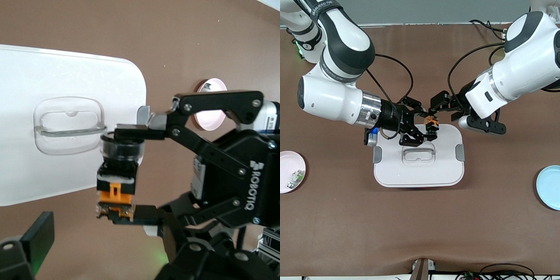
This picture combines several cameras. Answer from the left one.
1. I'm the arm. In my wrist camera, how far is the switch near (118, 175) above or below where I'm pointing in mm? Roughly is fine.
up by 39
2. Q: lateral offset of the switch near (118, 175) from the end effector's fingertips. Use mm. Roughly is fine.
right by 7
